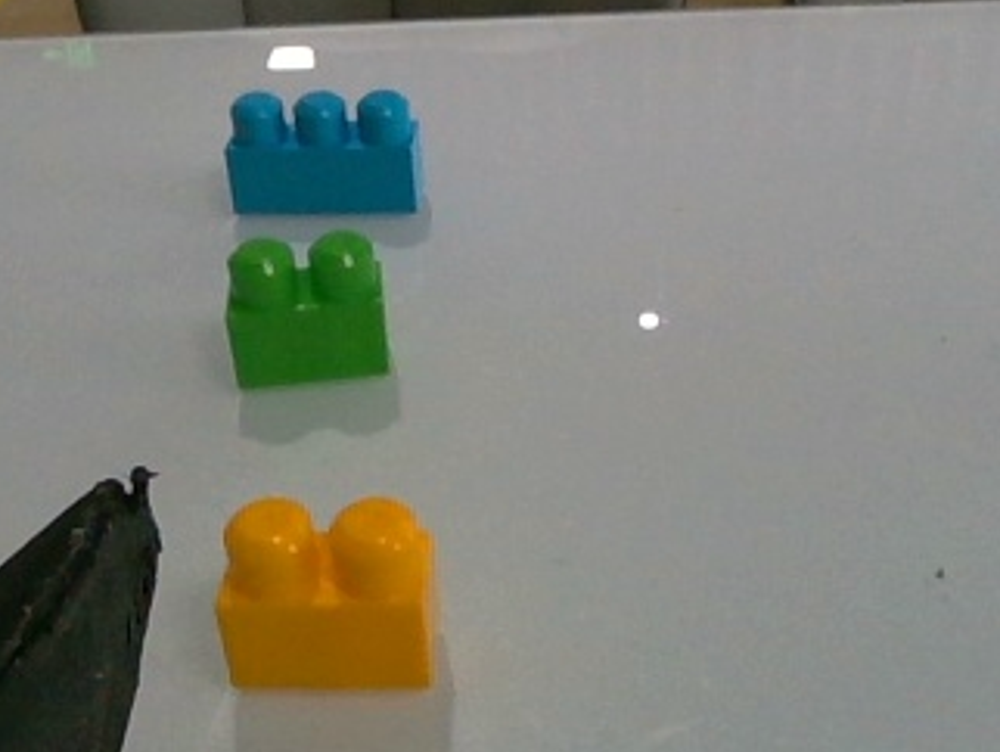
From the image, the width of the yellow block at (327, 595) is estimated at 65 mm.
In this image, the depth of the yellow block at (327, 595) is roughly 373 mm.
